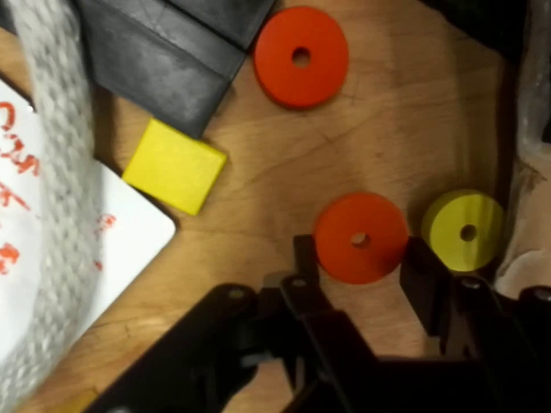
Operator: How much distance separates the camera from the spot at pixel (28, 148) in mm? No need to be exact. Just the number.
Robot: 161
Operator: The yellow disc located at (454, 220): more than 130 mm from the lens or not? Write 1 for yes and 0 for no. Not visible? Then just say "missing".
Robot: 1
